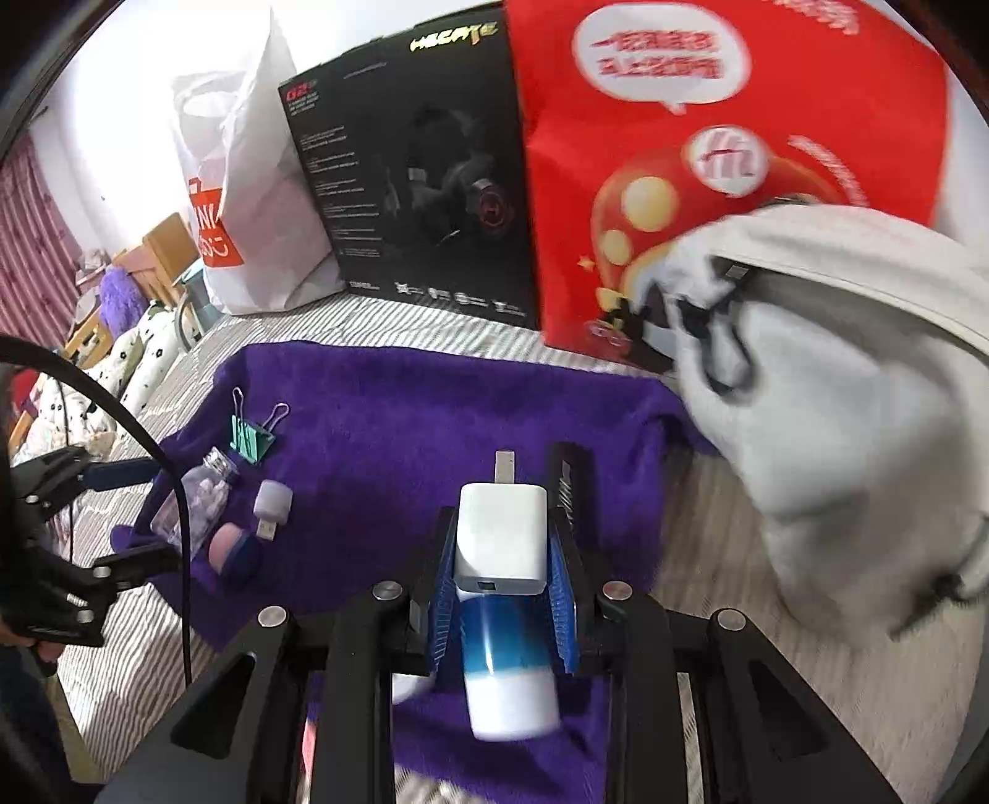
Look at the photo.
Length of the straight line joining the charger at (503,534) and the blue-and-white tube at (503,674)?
~0.065 m

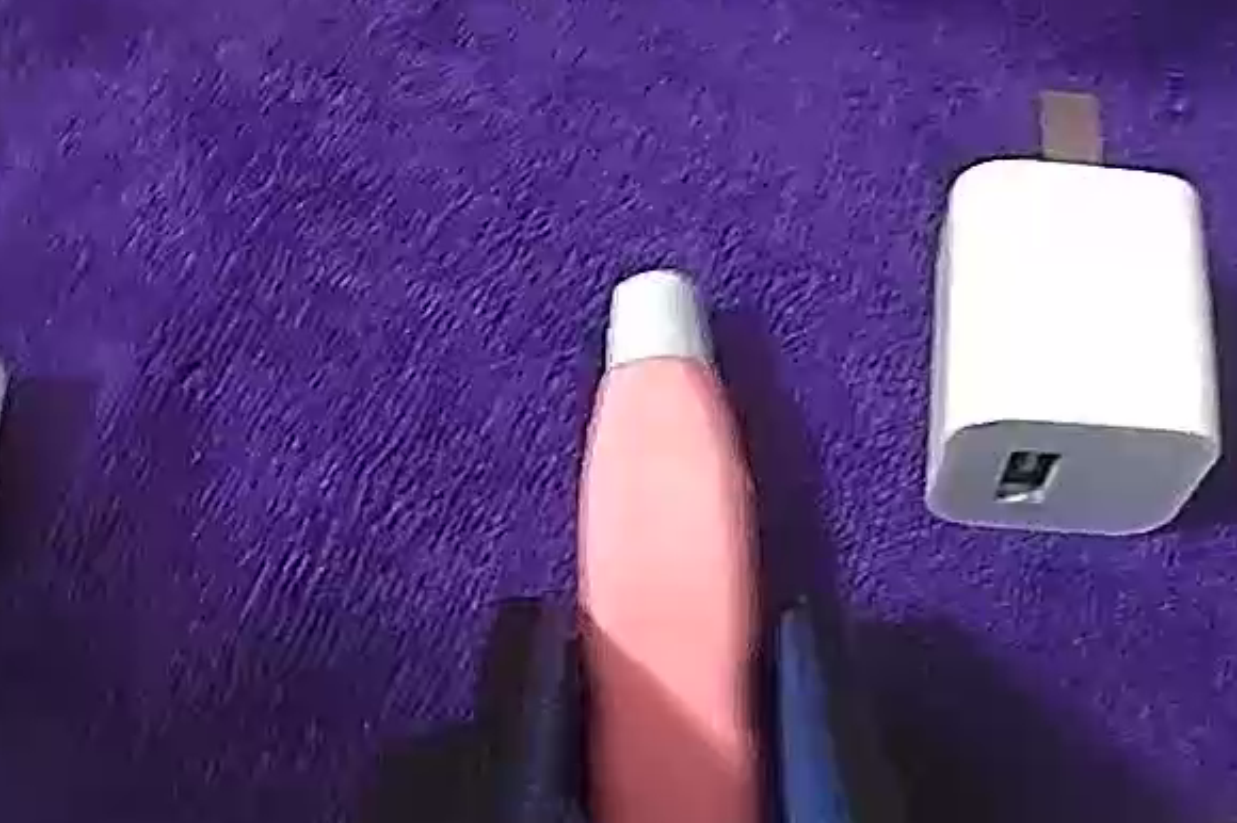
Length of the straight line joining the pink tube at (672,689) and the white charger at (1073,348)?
~0.048 m

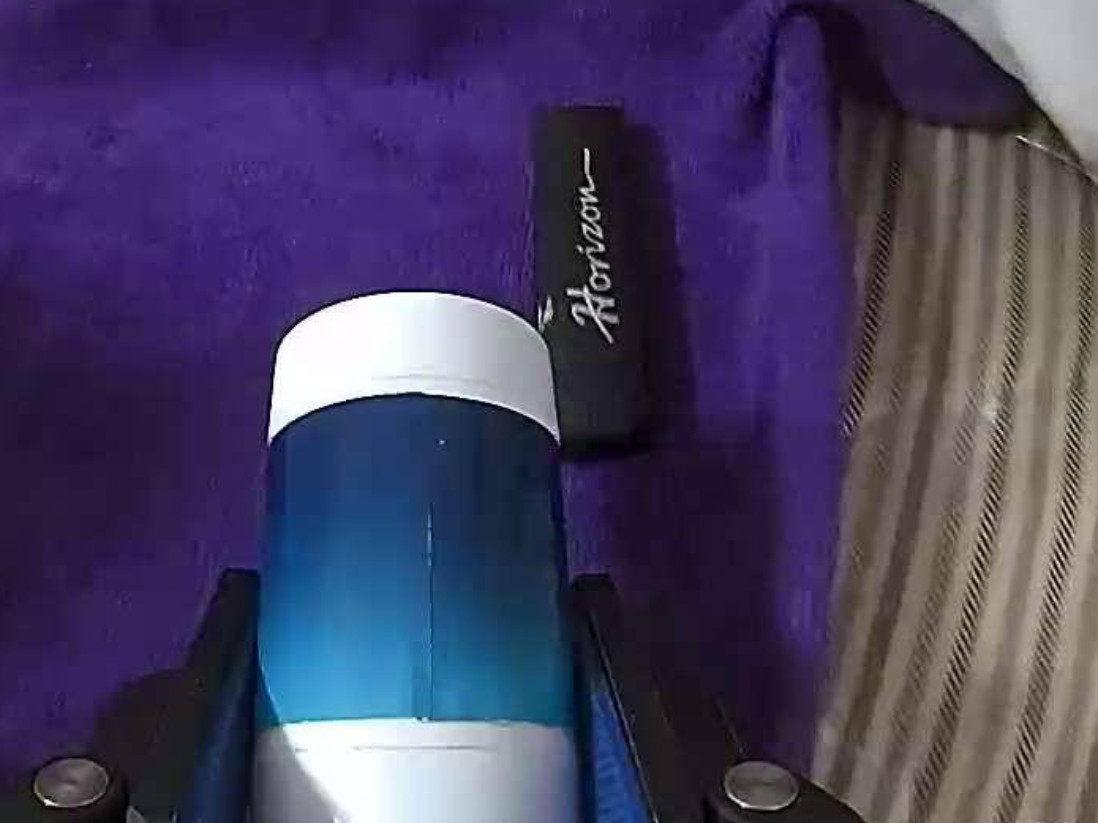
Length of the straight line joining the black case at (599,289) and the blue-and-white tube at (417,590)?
~0.099 m

